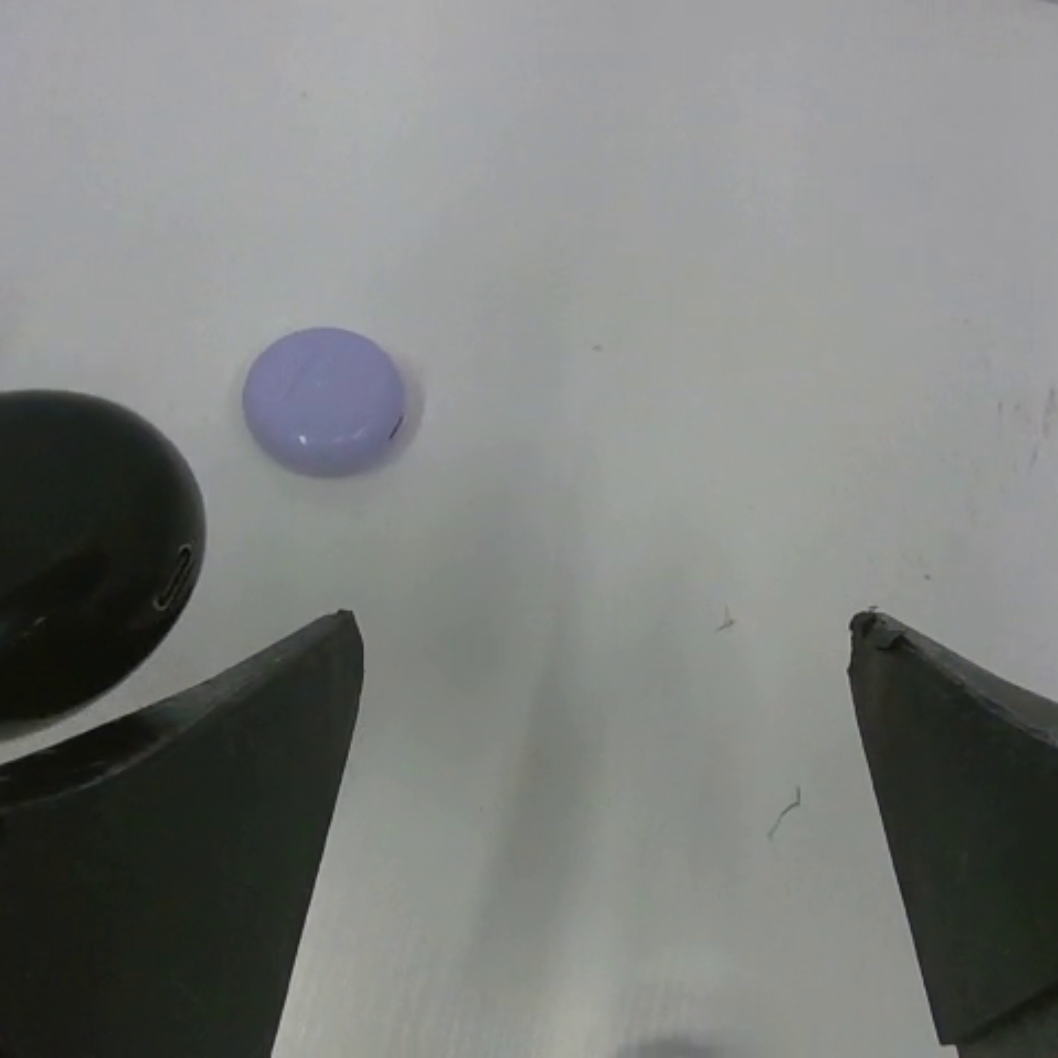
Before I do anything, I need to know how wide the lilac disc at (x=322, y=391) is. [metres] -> Probably around 0.048 metres.
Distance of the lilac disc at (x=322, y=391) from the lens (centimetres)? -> Around 26.3 centimetres.
